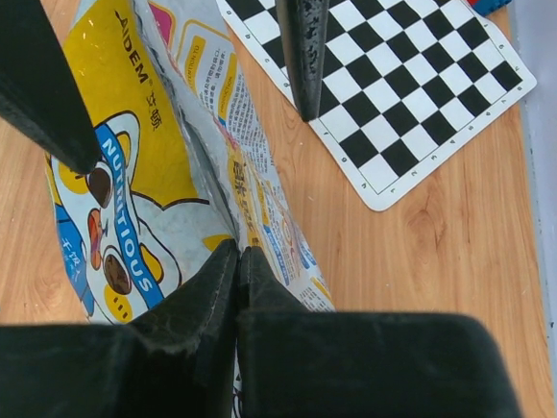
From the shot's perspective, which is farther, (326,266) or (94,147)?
(326,266)

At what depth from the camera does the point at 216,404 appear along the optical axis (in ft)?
0.251

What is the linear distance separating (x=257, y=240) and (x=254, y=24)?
40.3 centimetres

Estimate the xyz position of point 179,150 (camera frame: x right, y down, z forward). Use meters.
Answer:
(-0.040, -0.024, 0.165)

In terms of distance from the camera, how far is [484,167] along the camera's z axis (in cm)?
53.1

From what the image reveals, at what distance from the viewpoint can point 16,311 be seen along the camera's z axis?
35.3 centimetres

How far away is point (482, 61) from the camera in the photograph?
57.2cm

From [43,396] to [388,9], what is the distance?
0.615m

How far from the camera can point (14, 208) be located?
0.372 metres

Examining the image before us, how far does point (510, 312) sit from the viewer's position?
48.9 centimetres

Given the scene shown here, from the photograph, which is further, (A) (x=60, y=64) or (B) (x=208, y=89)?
(B) (x=208, y=89)

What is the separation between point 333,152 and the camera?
47.6 centimetres

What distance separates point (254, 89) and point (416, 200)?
0.229 m

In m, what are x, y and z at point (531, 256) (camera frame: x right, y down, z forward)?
(0.309, 0.057, 0.517)

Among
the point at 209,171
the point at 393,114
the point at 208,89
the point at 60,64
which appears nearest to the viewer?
the point at 60,64

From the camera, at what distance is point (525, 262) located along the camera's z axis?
1.681ft

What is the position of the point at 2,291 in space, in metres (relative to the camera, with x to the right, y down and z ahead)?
(-0.246, 0.074, 0.353)

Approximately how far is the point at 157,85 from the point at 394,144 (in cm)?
38.4

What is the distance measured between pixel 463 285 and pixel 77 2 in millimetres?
537

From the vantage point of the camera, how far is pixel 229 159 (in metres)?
0.156

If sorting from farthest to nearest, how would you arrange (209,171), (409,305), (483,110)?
1. (483,110)
2. (409,305)
3. (209,171)

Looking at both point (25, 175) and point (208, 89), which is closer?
point (208, 89)

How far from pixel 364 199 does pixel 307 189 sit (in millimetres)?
67
